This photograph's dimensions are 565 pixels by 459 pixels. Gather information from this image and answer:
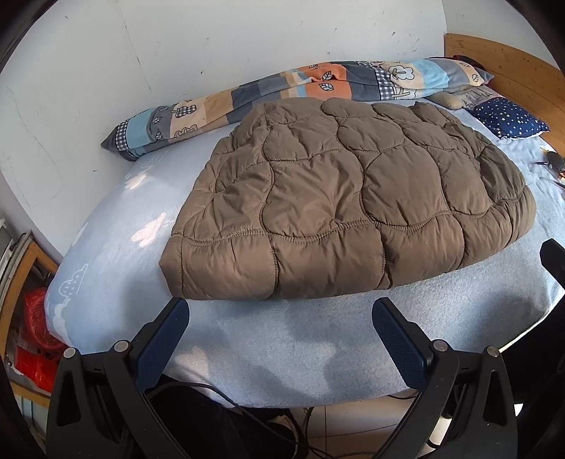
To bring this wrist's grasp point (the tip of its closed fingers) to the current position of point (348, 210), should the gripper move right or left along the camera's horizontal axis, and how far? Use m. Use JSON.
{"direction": "right", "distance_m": 0.061}

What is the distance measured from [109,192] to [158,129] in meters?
0.312

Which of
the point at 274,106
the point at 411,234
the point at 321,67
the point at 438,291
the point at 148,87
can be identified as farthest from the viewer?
the point at 148,87

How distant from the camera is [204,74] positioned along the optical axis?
930mm

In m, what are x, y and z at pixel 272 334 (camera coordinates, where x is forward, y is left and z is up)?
(0.213, 0.009, -0.105)

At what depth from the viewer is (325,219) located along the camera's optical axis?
0.185 m

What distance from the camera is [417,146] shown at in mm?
206

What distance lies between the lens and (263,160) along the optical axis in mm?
238

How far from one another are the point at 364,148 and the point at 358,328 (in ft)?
0.633

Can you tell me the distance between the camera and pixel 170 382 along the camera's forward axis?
0.181m

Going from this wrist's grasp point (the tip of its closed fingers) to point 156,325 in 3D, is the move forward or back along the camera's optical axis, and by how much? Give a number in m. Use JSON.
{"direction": "back", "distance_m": 0.054}

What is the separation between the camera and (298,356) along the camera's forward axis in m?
0.193

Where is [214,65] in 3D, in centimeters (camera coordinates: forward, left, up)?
(89.6, 37.0, 95.7)

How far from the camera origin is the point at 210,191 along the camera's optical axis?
0.290m

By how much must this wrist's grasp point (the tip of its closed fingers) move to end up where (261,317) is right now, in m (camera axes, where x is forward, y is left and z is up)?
(0.097, 0.020, -0.057)

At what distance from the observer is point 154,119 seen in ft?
2.200

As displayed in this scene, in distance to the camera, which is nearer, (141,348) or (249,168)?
(141,348)

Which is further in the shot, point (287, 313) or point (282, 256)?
point (287, 313)

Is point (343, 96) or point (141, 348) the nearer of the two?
point (141, 348)

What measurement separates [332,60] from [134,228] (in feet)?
4.093

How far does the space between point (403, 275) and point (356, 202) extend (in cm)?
8.1

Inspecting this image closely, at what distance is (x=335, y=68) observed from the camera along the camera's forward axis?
2.059ft

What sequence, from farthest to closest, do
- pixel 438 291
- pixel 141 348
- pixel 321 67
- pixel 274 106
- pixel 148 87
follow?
pixel 148 87 > pixel 321 67 > pixel 274 106 > pixel 438 291 > pixel 141 348

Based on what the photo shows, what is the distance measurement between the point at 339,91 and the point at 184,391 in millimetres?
909

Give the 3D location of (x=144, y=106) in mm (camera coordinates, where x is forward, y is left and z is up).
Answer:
(946, 824, 779)

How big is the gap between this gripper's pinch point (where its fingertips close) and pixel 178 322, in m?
0.063

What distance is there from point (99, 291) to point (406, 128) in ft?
1.922
